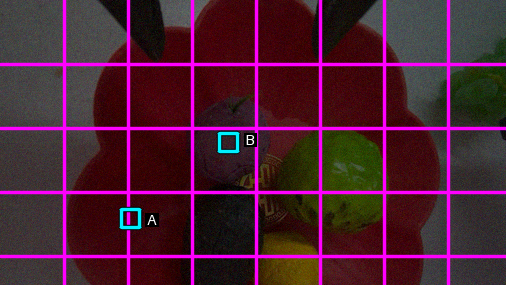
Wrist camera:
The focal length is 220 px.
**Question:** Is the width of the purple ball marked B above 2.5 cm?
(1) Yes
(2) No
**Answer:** 1

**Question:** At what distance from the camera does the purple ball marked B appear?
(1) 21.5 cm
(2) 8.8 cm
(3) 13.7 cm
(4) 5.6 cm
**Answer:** 3

